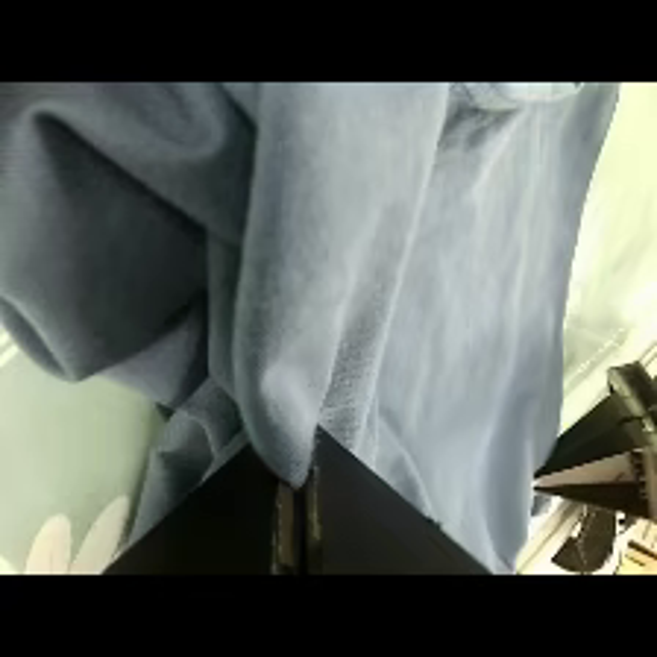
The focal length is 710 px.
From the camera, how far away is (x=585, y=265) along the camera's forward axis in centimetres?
43.8

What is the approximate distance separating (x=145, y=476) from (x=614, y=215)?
34.9 cm

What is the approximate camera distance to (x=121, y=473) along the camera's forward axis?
0.22 meters

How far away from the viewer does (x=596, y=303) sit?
19.10 inches

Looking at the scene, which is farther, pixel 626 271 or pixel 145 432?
pixel 626 271

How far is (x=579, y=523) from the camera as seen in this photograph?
2.245ft

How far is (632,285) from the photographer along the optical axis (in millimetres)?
527

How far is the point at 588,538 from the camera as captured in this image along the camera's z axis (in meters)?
0.68

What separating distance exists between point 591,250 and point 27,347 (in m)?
0.37

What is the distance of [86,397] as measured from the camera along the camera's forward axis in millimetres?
193

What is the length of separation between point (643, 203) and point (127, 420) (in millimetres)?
400

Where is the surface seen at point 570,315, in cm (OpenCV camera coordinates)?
(17.1, -1.6, 45.5)

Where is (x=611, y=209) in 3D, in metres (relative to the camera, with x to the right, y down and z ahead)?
(0.187, -0.080, 0.431)

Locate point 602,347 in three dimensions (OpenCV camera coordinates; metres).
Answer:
(0.226, 0.006, 0.537)

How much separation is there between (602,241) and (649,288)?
15.1 cm

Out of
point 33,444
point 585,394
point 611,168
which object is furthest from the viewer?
point 585,394

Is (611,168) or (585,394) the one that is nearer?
(611,168)

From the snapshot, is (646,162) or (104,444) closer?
(104,444)

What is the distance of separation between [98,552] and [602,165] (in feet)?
1.08

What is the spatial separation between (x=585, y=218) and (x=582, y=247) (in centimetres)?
2.3

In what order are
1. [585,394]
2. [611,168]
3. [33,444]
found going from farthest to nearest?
[585,394], [611,168], [33,444]

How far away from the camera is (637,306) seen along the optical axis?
56.0 centimetres

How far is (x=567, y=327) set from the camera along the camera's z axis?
1.511 feet
